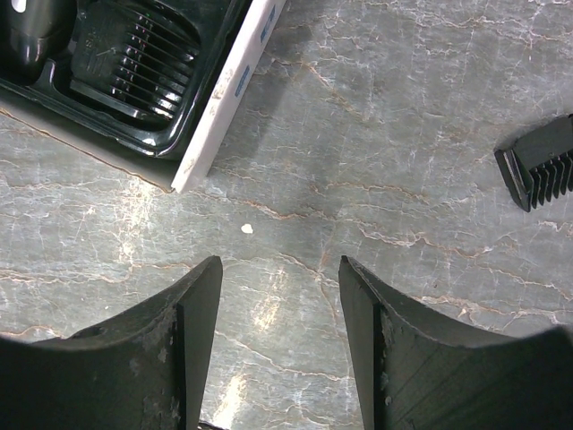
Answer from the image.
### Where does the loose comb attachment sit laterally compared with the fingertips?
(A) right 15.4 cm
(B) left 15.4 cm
A

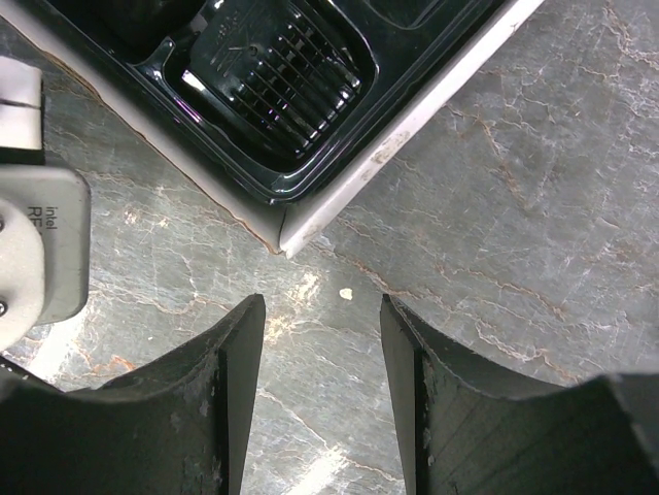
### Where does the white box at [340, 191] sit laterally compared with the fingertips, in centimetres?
right 0.6 cm

